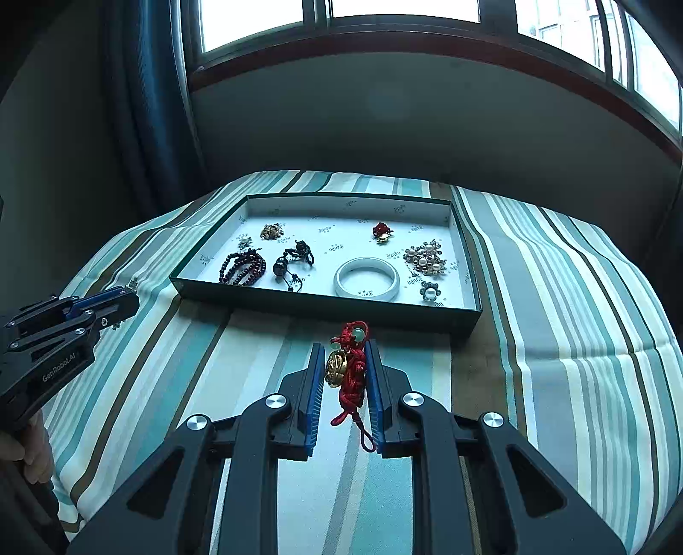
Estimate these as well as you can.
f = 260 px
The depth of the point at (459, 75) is 492 millimetres.
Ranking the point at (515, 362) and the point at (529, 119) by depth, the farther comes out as the point at (529, 119).
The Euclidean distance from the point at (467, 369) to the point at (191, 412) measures 242 millimetres.
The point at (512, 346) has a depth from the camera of 207 millimetres.
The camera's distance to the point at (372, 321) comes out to 235 millimetres.
